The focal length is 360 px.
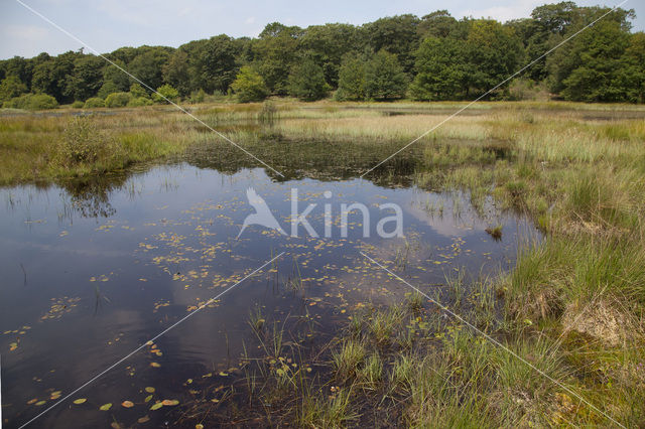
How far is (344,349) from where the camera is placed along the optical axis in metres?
3.67

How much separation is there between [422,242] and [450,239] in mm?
584

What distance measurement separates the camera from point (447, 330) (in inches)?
164

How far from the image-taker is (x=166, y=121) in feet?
81.3

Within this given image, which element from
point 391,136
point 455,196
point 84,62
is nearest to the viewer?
point 455,196

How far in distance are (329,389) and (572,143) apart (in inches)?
502

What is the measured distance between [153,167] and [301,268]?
33.2 feet

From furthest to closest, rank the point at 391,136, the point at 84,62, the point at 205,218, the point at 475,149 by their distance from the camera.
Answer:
the point at 84,62 > the point at 391,136 > the point at 475,149 > the point at 205,218

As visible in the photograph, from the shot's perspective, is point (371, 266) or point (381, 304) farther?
point (371, 266)

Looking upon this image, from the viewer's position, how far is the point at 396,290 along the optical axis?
5.11 metres

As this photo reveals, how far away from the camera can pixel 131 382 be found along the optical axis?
348 cm

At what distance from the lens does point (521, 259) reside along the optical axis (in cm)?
477

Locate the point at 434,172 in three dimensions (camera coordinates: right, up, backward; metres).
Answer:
(3.78, 1.41, -12.26)

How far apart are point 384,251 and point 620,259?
10.7 ft

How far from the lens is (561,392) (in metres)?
2.99

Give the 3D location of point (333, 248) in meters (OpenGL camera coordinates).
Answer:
(0.19, -0.61, -6.59)

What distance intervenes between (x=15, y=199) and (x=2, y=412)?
825cm

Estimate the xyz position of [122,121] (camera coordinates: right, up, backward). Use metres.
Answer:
(-12.54, 5.85, -22.86)

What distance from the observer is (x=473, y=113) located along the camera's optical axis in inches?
1262

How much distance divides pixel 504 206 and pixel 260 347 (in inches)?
277

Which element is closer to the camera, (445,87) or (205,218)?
(205,218)

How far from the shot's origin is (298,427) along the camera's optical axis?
296 cm

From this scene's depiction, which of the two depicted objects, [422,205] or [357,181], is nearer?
[422,205]
